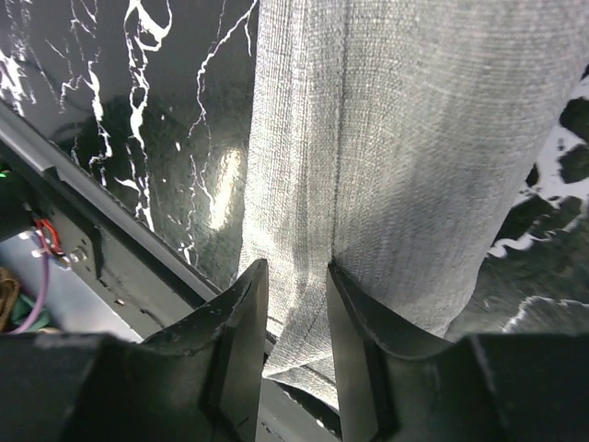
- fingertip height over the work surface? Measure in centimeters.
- approx. 1.7 centimetres
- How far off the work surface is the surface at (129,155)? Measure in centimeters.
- approx. 0.0 centimetres
